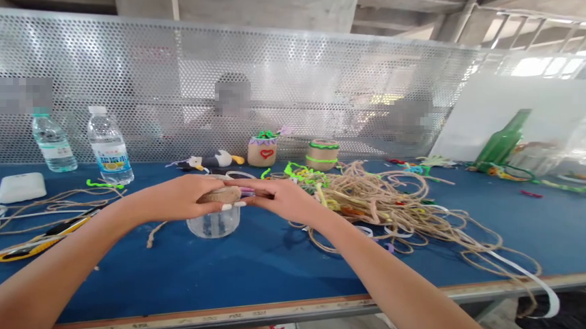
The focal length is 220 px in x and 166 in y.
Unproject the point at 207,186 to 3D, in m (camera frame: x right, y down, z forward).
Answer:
(-0.104, 0.034, 0.246)

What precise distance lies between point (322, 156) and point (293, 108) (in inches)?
21.52

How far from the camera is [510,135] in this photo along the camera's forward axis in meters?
0.880

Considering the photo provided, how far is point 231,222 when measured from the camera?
0.308m

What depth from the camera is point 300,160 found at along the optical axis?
0.895 m

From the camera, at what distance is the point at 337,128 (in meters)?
1.212

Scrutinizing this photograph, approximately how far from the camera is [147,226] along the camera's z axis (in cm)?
32.2

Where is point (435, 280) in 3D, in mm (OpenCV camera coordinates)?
(180, 200, 310)

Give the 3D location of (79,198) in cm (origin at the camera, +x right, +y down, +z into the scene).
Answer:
(-45.6, 9.4, 37.7)

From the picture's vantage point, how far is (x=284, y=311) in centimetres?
22.7

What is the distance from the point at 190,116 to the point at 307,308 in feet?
3.305

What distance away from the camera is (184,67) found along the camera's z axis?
3.021ft

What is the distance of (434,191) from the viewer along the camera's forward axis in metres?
0.759

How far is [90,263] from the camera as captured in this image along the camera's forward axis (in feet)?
0.532
